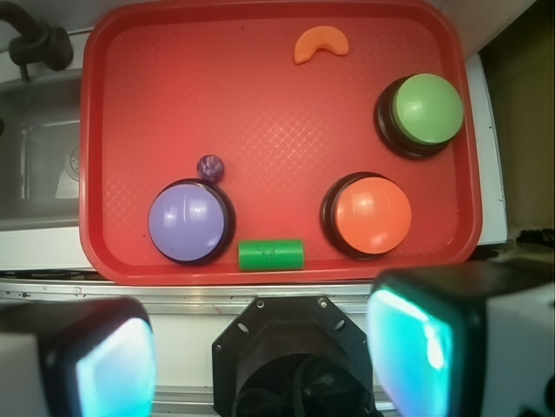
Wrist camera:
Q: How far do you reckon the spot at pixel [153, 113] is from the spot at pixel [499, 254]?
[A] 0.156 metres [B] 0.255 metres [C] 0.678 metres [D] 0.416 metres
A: D
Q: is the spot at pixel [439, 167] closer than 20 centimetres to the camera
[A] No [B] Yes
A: A
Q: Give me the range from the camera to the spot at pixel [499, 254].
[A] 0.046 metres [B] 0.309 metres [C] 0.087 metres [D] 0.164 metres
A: B
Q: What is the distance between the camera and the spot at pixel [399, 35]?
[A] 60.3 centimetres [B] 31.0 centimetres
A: B
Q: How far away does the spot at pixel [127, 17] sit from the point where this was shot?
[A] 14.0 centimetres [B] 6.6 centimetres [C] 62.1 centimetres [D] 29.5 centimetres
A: D
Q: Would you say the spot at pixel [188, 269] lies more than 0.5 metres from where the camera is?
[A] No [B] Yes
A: A
